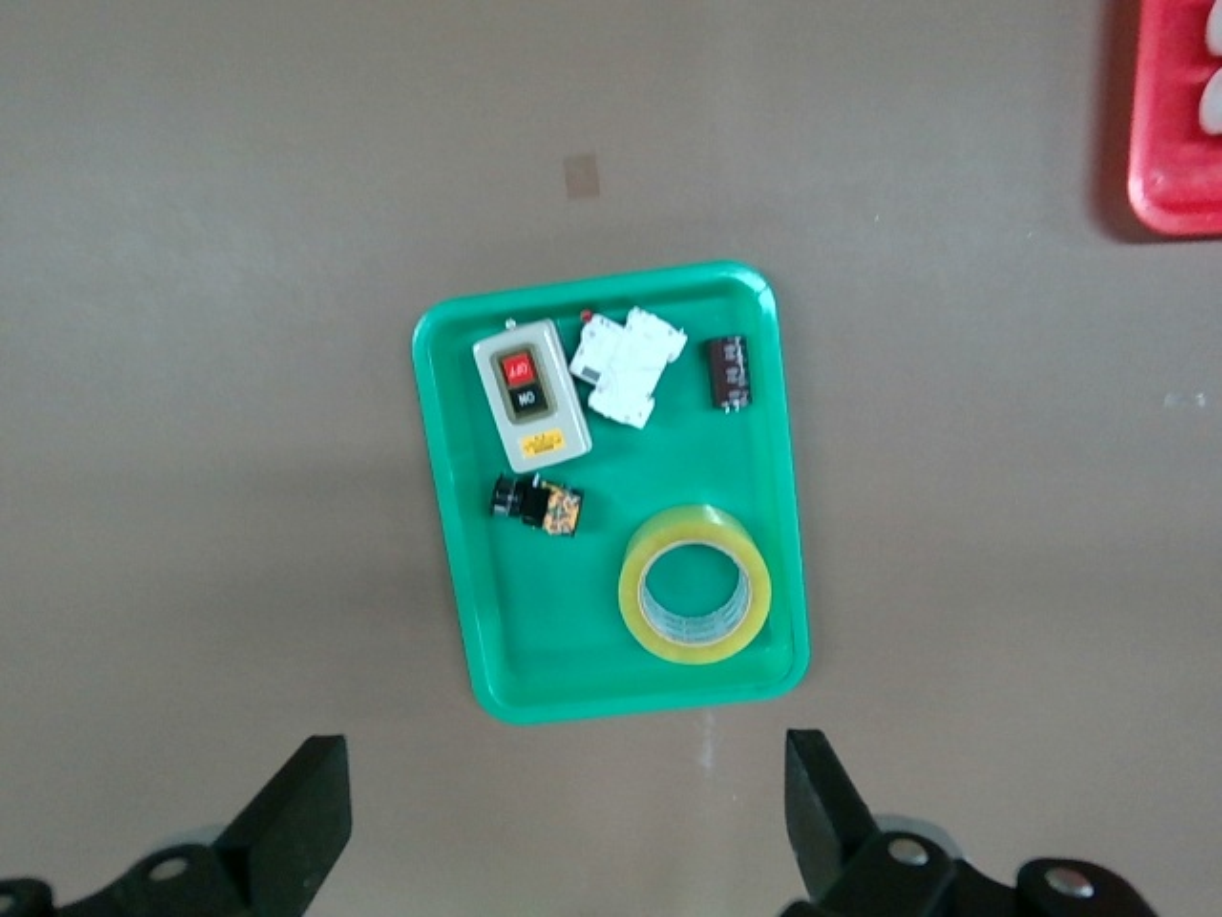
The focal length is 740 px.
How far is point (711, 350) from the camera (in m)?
0.531
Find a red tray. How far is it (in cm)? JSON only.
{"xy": [1173, 153], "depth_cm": 51.6}
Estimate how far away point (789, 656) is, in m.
0.568
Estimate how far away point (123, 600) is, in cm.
60.5
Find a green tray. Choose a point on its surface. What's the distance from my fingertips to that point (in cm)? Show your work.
Where the fingertips would meet: at (570, 746), depth ≈ 16.4 cm
Green tray: at (554, 654), depth ≈ 59.9 cm
Forward = object depth - fingertip depth = 59.9 - 16.4 = 43.5 cm
Right of the fingertips ≈ -4.0 cm
Down from the fingertips ≈ 8.9 cm
Distance = √(forward² + right² + down²) = √(43.5² + (-4.0)² + 8.9²) = 44.6 cm
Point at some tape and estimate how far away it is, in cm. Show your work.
Pixel: (680, 639)
Opposite edges: (695, 505), (695, 663)
Size in pixels = 663 - 505 = 158 px
Actual size ≈ 11.6 cm
Distance = focal length × actual size / size in pixels = 740 × 11.6 / 158 = 54.3 cm
